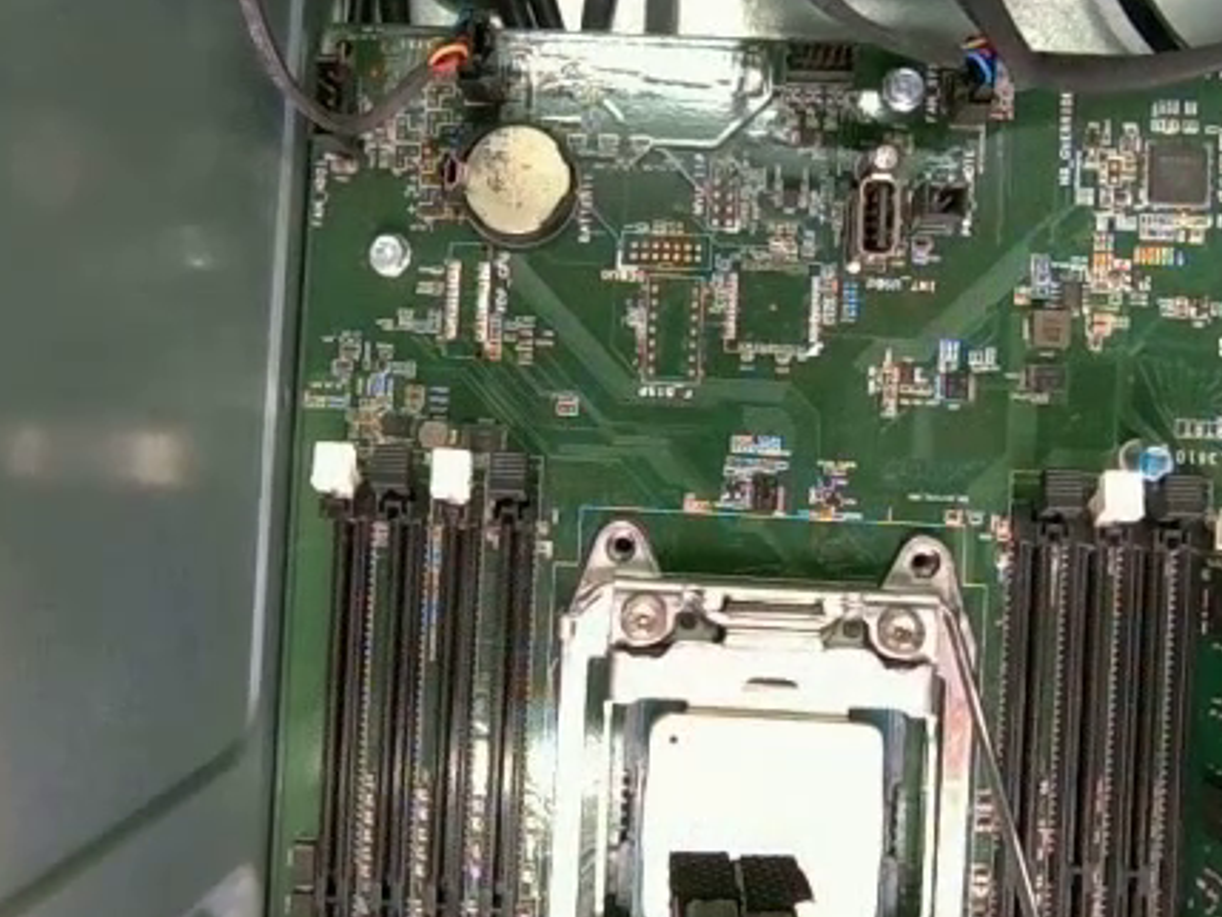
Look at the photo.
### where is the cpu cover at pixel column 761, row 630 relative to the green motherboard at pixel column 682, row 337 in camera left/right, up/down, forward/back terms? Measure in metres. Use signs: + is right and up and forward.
[0.014, -0.053, -0.008]

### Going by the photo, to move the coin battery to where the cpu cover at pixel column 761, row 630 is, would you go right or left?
right

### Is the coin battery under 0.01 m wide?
No

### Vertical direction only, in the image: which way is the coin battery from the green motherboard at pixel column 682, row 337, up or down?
up

